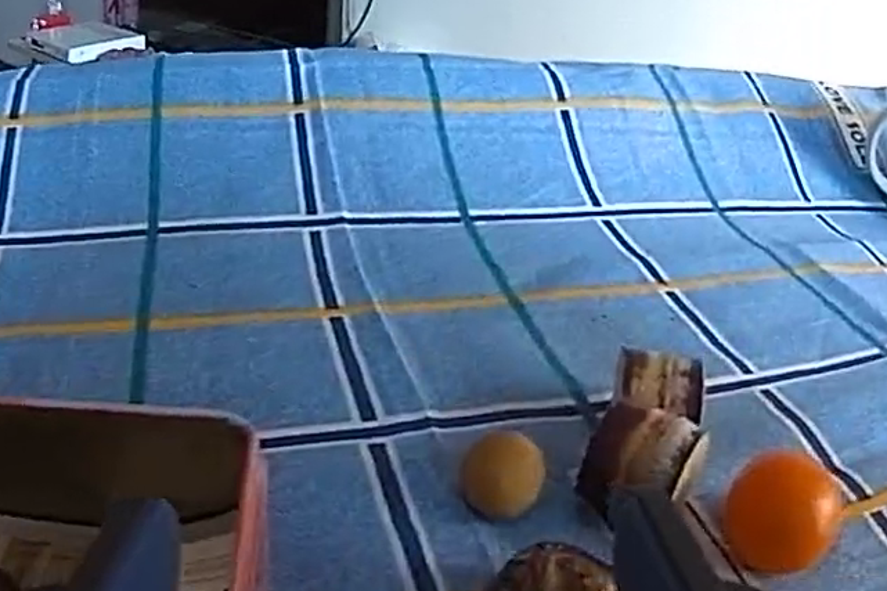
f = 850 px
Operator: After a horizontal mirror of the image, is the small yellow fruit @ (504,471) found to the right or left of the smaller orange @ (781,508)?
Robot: right
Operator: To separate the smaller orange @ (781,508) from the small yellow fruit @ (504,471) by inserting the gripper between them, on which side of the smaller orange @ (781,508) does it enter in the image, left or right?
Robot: left
